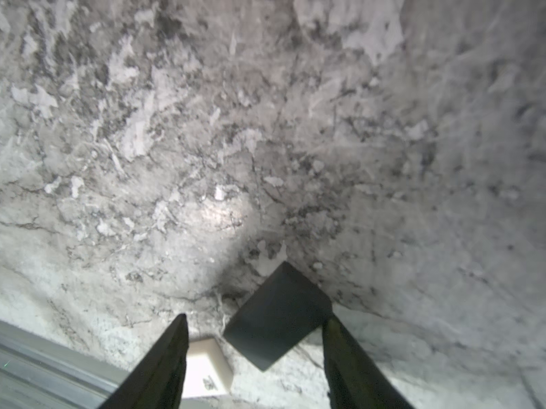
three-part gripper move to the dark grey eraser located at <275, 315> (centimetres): 0.7 to the right, 1.0 up, 0.1 back
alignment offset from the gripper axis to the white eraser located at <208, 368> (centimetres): 2.4 to the left, 3.2 down
